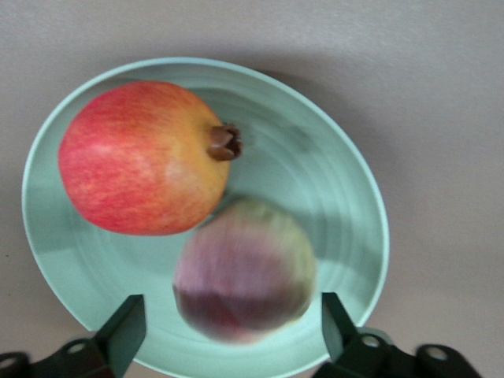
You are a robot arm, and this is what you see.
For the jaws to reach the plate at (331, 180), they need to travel 0.05 metres right, 0.06 metres up and 0.01 metres forward.
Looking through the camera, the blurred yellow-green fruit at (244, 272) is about 0.14 metres away.
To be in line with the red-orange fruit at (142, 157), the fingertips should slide 0.04 metres left.
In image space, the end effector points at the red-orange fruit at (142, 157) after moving up.
